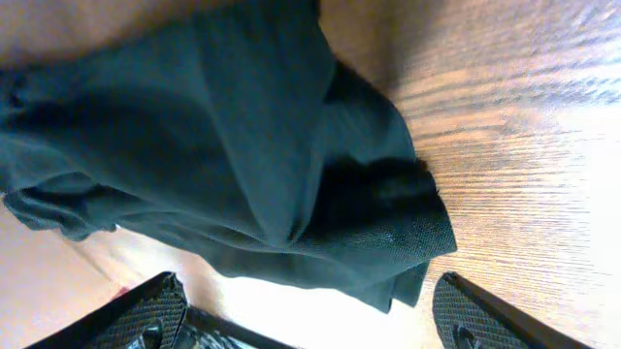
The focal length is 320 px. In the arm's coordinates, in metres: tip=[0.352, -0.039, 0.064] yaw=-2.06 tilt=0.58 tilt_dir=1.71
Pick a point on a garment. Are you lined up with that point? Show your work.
Garment: at (305, 189)
Going straight down, the gripper lands at: (378, 163)
Offset right in the image ≈ -0.024 m
Offset up in the image ≈ -0.008 m
Image right, in the arm's axes = (cos(yaw), sin(yaw)) = (cos(-2.06), sin(-2.06)) = (-0.470, -0.883)
Image up, in the arm's axes = (-sin(yaw), cos(yaw)) = (0.883, -0.470)
Move = offset right × image right + offset up × image up = -0.024 × (-0.470, -0.883) + (-0.008) × (0.883, -0.470) = (0.004, 0.025) m
Target = tip + move = (0.352, -0.039) + (0.004, 0.025) = (0.356, -0.014) m
Distance to move = √(0.004² + 0.025²) = 0.025 m
Lined up (within 0.02 m)? 0.025 ≥ 0.02, so no
